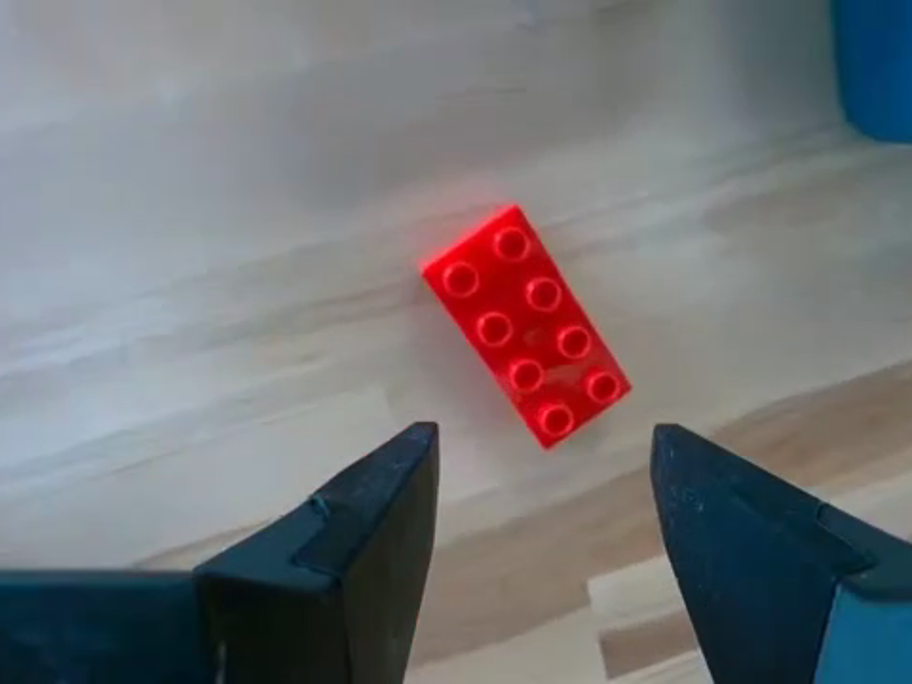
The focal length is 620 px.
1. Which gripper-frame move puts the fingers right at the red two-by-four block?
left by 0.3cm, up by 0.3cm, forward by 6.6cm
